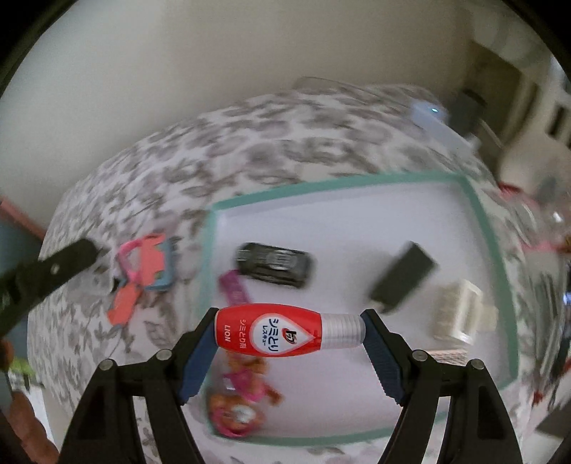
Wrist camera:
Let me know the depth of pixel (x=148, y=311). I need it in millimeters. roughly 223 millimeters
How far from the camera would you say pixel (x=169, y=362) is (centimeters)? roughly 6.7 centimeters
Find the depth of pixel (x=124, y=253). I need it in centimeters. roughly 23.0 centimeters
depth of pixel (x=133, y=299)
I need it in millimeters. roughly 221 millimeters
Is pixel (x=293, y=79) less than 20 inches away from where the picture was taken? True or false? true
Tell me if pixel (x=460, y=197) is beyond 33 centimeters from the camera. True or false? false
